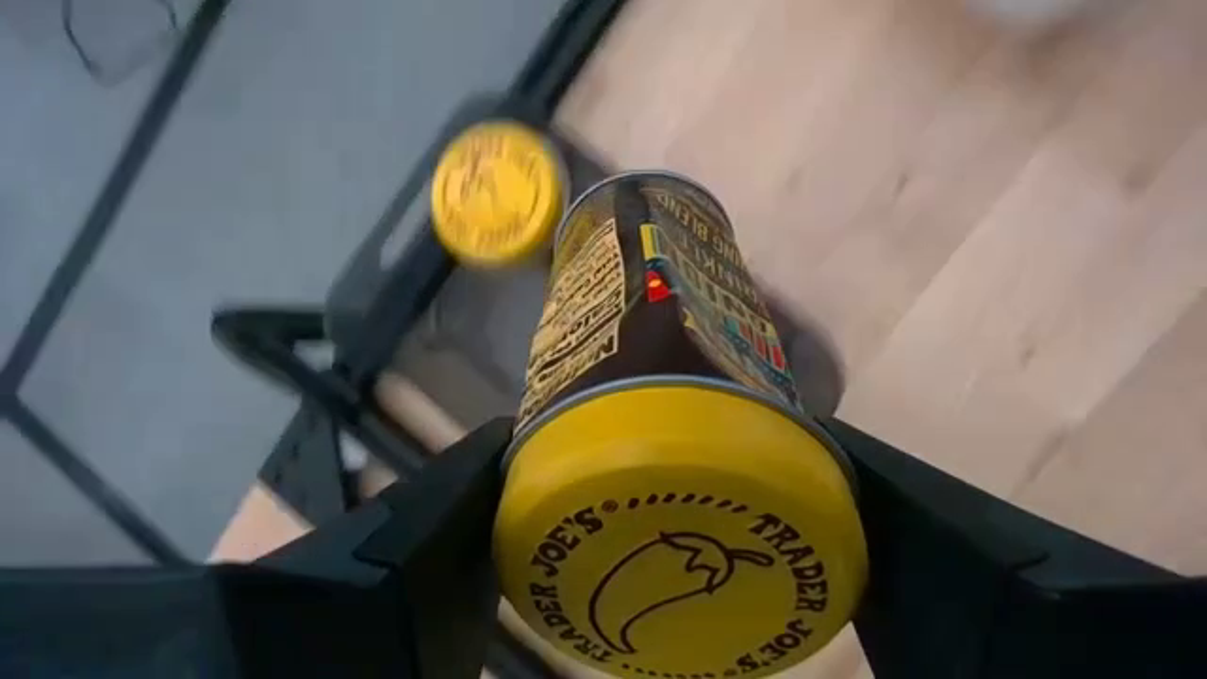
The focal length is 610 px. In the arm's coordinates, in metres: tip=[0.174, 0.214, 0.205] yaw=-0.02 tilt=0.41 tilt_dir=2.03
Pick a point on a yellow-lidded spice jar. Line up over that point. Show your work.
Yellow-lidded spice jar: at (649, 323)
Where the gripper would land: (664, 452)
Gap right in the picture ≈ 0.001 m
Gap up in the picture ≈ 0.022 m
Picture right, in the arm's axes = (cos(yaw), sin(yaw)) = (cos(-0.02), sin(-0.02)) = (1.000, -0.020)
Picture up, in the arm's axes = (-sin(yaw), cos(yaw)) = (0.020, 1.000)
Move = gap right * picture right + gap up * picture up = 0.001 * (1.000, -0.020) + 0.022 * (0.020, 1.000) = (0.001, 0.022) m
New position = tip + move = (0.174, 0.214) + (0.001, 0.022) = (0.175, 0.236) m
Distance to move = sqrt(0.001^2 + 0.022^2) = 0.022 m
Lined up already (within 0.02 m)? 0.022 >= 0.02, so no
